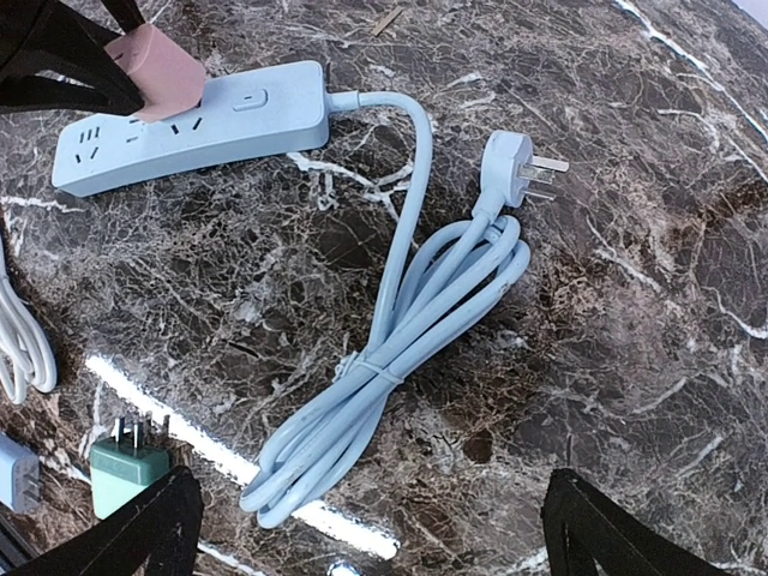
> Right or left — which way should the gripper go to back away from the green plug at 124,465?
right
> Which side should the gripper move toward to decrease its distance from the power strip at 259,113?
left
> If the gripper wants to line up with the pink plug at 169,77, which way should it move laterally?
left
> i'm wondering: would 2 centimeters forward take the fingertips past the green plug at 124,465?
no
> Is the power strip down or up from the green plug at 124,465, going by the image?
up
